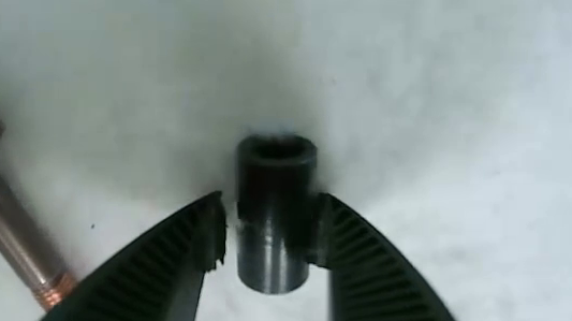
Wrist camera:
Question: Hey, how wide's the black sleeve (centimeters)?
Answer: 1.6 centimetres.

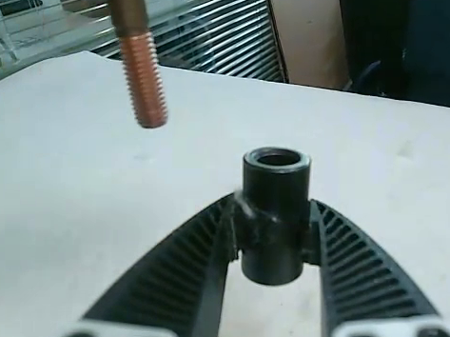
Question: Hey, how wide's the sleeve (centimeters)?
Answer: 2.3 centimetres.

